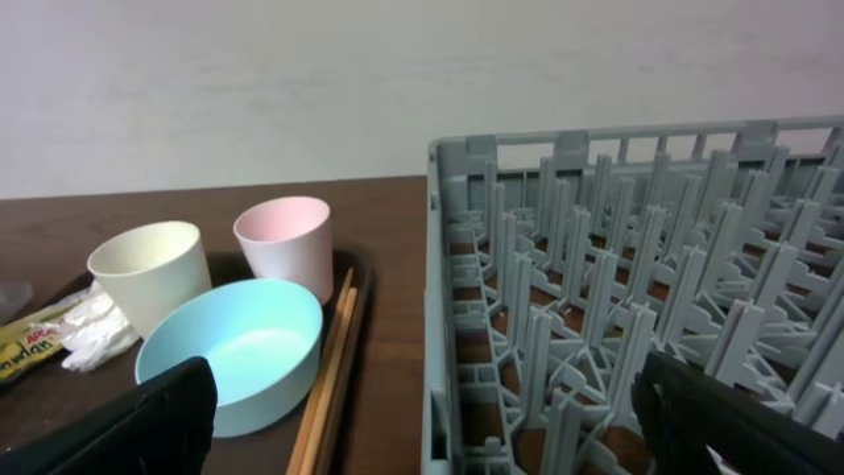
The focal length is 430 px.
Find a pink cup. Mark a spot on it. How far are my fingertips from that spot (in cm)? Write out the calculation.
Where the fingertips would meet: at (417, 393), depth: about 9.5 cm
Pink cup: at (292, 264), depth: about 33.2 cm
Forward = object depth - fingertip depth = 33.2 - 9.5 = 23.7 cm
Right of the fingertips: about -9.7 cm
Down from the fingertips: about -1.3 cm
Distance = sqrt(forward^2 + right^2 + down^2) = sqrt(23.7^2 + (-9.7)^2 + (-1.3)^2) = 25.6 cm
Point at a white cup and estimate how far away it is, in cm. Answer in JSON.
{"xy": [160, 275], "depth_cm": 30.0}
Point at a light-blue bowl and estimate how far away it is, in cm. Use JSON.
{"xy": [247, 325], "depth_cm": 33.5}
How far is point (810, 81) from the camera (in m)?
0.55
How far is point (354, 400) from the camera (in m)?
0.29
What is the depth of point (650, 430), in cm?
8.3
